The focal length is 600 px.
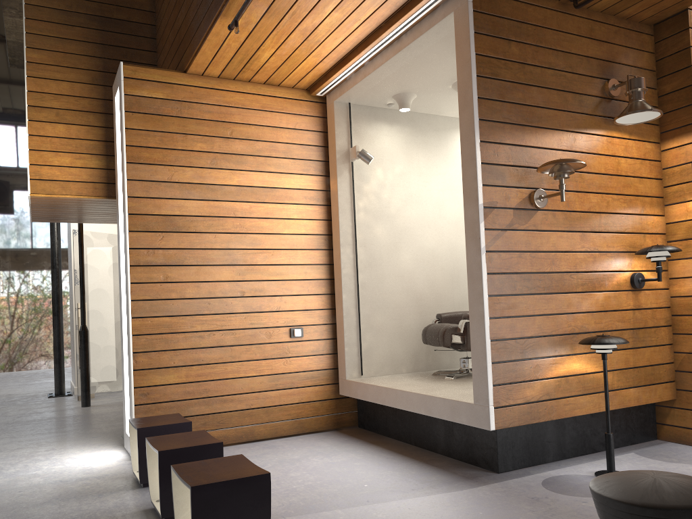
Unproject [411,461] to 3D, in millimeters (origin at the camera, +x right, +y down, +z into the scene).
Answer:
(458, 1199, 4162)

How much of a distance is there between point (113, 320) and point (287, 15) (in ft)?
19.4

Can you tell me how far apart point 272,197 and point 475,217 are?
2137 mm

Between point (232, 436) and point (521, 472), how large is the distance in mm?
2332

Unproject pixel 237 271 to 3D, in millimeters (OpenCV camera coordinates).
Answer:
(-906, -151, 5002)

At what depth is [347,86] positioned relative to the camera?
5047 millimetres

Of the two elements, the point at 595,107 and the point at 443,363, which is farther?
the point at 443,363

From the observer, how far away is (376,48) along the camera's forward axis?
14.6 feet

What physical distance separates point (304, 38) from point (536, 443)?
3269mm

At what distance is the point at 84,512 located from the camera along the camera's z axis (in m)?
3.38

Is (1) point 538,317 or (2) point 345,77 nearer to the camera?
(1) point 538,317

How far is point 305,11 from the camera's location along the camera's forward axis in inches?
156

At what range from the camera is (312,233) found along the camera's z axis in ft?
17.5

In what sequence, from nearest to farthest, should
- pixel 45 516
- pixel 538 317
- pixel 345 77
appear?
pixel 45 516
pixel 538 317
pixel 345 77

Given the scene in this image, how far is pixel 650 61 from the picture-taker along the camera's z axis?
4.39 m

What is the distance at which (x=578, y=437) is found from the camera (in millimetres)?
4111

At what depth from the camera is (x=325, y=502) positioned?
3.37 m

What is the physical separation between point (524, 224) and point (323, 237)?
2.10 meters

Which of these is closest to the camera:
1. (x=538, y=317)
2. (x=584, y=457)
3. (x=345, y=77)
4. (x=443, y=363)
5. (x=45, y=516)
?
(x=45, y=516)

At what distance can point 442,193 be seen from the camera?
19.0ft

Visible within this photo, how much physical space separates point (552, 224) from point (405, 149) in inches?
83.2

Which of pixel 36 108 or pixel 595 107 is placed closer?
pixel 595 107

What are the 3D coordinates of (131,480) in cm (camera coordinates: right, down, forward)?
(-144, 128, 402)
